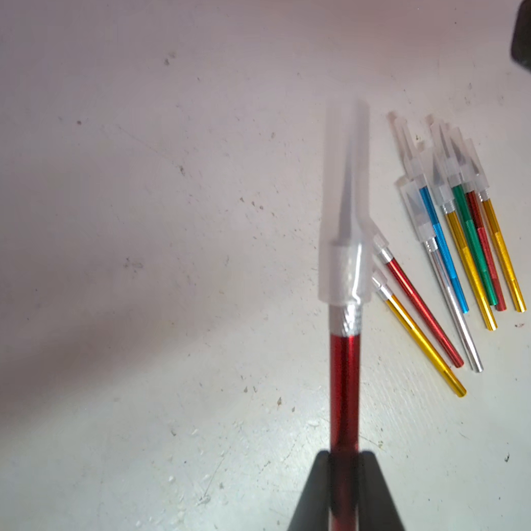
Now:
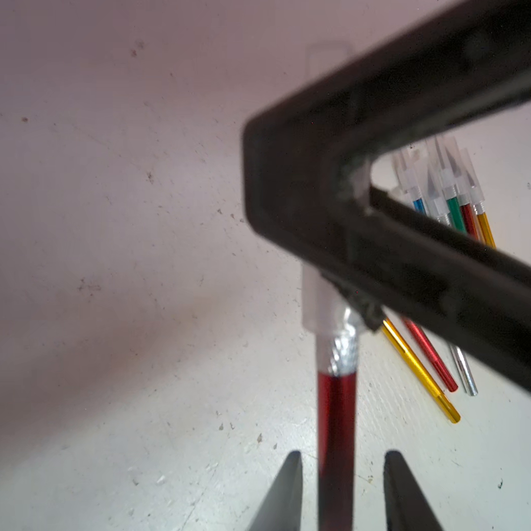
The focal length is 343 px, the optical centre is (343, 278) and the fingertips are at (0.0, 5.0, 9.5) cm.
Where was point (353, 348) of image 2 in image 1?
[359, 315]
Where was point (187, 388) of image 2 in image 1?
[216, 354]
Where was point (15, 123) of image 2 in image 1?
[70, 126]
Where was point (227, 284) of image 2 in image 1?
[249, 264]
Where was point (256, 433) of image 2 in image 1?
[276, 397]
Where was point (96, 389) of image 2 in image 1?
[140, 352]
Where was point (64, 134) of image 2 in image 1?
[109, 134]
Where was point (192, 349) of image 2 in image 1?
[219, 320]
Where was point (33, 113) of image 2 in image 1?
[86, 116]
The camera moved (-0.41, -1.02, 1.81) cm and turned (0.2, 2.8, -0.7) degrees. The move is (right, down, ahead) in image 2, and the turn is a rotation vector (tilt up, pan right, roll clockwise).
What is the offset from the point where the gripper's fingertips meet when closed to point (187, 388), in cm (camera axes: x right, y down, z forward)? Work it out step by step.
Same point in image 1: (216, 354)
Lens distortion: small
With the camera's turn undone = (216, 354) rotated by (-0.2, -2.8, 0.7) degrees = (196, 355)
Disparity in y = 355 - 388 = -33 px
Pixels from centre = 355 - 278 = 77 px
Depth = (focal length * move down - pixels from centre * move ahead) / disparity = (343 * (-1.02) - 77 * 1.81) / (-33) = (-349.86 - 139.37) / (-33) = -489.23 / (-33) = 14.8 cm
Right of the camera: about -6.7 cm
Down from the camera: about 4.4 cm
From the fingertips = (right, down, depth) - fingertips = (-6.7, 4.4, 14.8) - (0.0, 5.0, 9.5) = (-6.7, -0.6, 5.3) cm
Between the fingers? no
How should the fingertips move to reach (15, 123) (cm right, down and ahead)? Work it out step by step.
Same point in image 1: (70, 126)
Lens distortion: small
With the camera's turn undone = (70, 126) rotated by (-0.2, -2.8, 0.7) degrees = (44, 118)
Disparity in x = 44 - 15 = 29 px
Pixels from centre = 44 - 343 = -299 px
Depth = (focal length * move right - pixels from centre * move ahead) / disparity = (343 * (-0.41) - (-299) * 1.81) / 29 = (-140.63 - (-541.19)) / 29 = 400.56 / 29 = 13.8 cm
Right of the camera: about -13.3 cm
Down from the camera: about -5.9 cm
From the fingertips = (right, down, depth) - fingertips = (-13.3, -5.9, 13.8) - (0.0, 5.0, 9.5) = (-13.3, -10.9, 4.3) cm
Between the fingers? no
